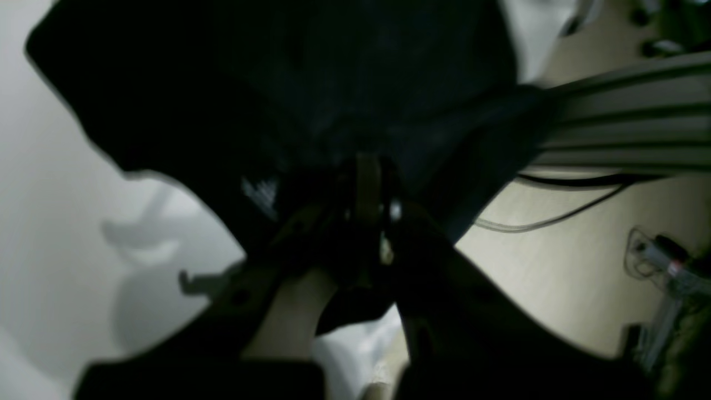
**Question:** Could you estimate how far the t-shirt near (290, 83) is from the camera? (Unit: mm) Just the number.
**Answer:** 187

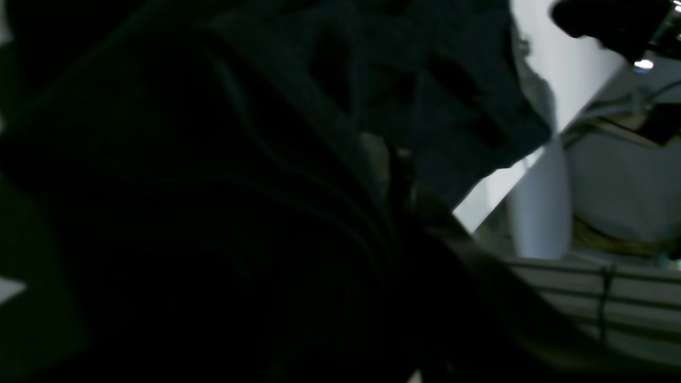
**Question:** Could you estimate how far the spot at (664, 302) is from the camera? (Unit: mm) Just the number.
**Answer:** 290

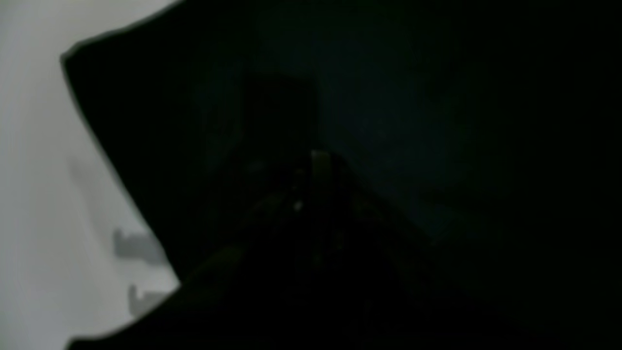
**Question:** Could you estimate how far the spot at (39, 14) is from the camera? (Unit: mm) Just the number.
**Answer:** 156

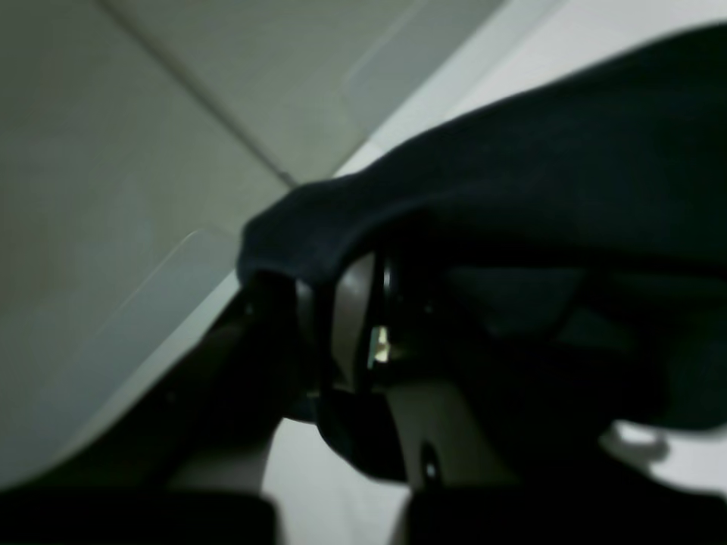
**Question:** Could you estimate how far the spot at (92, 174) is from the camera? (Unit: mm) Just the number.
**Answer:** 392

